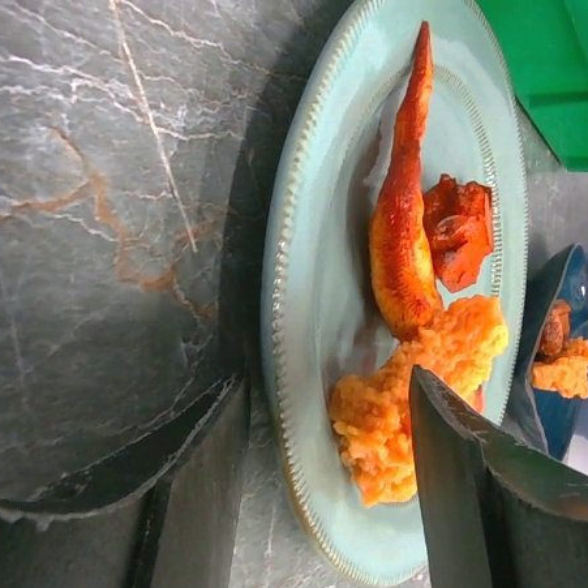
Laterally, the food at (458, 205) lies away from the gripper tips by 0.05 m to the right.
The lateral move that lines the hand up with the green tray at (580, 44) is 0.11 m to the right.
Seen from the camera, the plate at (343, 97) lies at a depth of 0.15 m.
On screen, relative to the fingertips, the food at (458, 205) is higher.
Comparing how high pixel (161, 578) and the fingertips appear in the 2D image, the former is lower.
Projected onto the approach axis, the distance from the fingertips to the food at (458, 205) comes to 0.08 m.
